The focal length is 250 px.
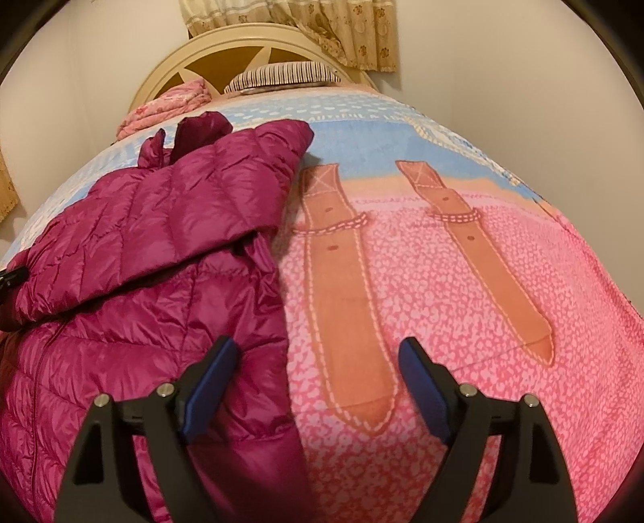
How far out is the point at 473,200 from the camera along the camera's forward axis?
0.214 metres

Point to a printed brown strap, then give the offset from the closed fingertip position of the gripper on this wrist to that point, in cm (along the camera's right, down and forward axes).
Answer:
(350,305), offset (1.9, -1.8, 0.8)

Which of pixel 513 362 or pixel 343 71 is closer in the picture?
pixel 513 362

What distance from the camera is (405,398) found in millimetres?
97

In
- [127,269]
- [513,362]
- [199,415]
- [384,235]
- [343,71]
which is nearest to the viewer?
[199,415]

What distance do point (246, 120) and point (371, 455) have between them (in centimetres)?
67.5

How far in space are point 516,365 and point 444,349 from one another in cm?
5.0

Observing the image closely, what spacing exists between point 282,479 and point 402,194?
239mm

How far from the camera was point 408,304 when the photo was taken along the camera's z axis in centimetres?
13.5

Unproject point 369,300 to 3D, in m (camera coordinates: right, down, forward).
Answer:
(0.031, 0.016, 0.139)

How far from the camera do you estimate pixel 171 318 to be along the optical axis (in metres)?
0.114

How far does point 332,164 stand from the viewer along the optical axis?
0.282 metres

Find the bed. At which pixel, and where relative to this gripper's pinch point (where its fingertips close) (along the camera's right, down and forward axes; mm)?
[442,281], offset (82, -31, 15)

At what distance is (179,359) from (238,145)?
18.5 cm

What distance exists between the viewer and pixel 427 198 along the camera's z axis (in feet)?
0.710

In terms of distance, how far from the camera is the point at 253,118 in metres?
0.534

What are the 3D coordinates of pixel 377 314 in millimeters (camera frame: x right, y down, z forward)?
(35, 23, 132)

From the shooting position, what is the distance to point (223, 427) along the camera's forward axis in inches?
3.24

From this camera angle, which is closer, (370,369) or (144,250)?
(370,369)
